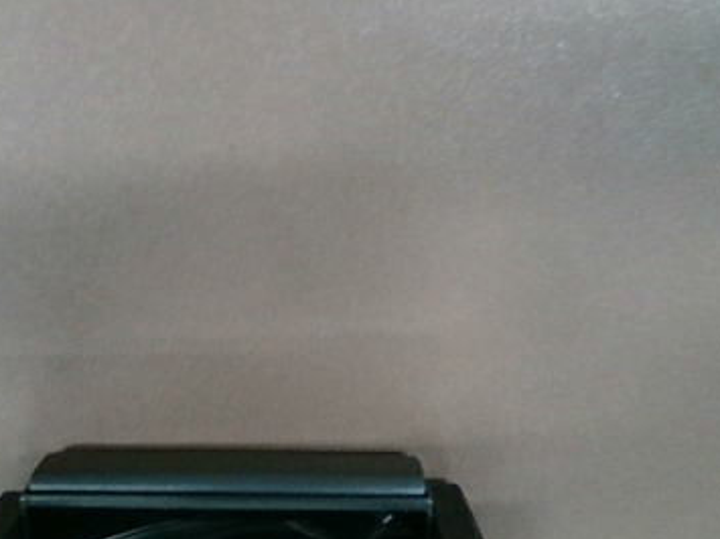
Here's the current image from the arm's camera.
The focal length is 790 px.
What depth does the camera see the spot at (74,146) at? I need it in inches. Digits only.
5.3

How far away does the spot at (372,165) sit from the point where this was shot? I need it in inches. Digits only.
5.4

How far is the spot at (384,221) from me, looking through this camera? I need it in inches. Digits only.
5.5

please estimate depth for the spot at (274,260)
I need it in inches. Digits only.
5.5

